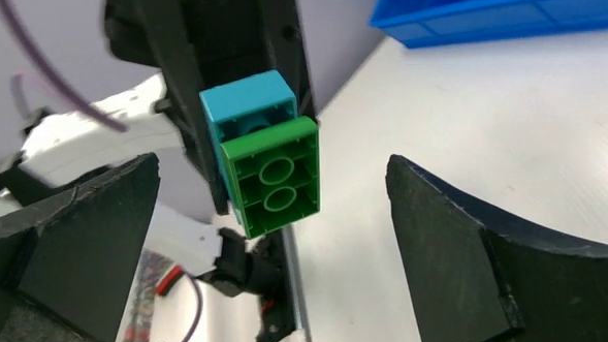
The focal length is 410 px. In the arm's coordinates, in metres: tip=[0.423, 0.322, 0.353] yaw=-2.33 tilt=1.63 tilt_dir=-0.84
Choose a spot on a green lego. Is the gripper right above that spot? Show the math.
Green lego: pixel (272, 162)
Spot straight below the gripper: (271, 161)
Gap right in the image ≈ 0.001 m
Gap up in the image ≈ -0.001 m
Image right, in the arm's axes = (cos(yaw), sin(yaw)) = (cos(-2.33), sin(-2.33)) = (-0.688, -0.725)
Image up, in the arm's axes = (-sin(yaw), cos(yaw)) = (0.725, -0.688)
Move = gap right * image right + gap up * image up = 0.001 * (-0.688, -0.725) + (-0.001) * (0.725, -0.688) = (-0.001, 0.000) m
Target = tip + move = (0.423, 0.322) + (-0.001, 0.000) = (0.422, 0.322) m
Length of the move = sqrt((-0.001)^2 + 0.000^2) = 0.001 m
Lined up (within 0.02 m)? 0.001 < 0.02, so yes
